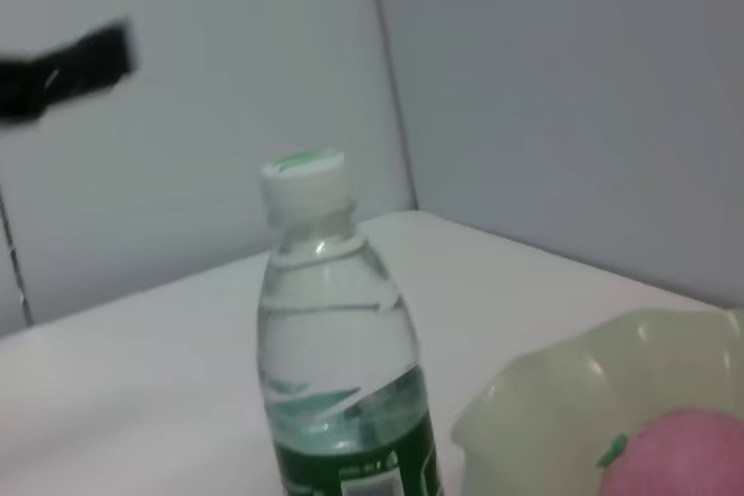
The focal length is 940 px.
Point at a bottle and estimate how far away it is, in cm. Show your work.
Pixel: (339, 371)
Edges: (258, 342), (410, 318)
Apparent span = sqrt((410 - 258)^2 + (342 - 318)^2) = 154 px
Physical span ≈ 5.6 cm
Distance from the camera = focal length * physical span / apparent span = 940 * 5.6 / 154 = 34.2 cm
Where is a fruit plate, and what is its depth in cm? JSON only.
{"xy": [536, 432], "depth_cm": 40.0}
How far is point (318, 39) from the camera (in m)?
0.826
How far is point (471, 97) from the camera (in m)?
0.740
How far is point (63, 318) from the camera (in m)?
0.795
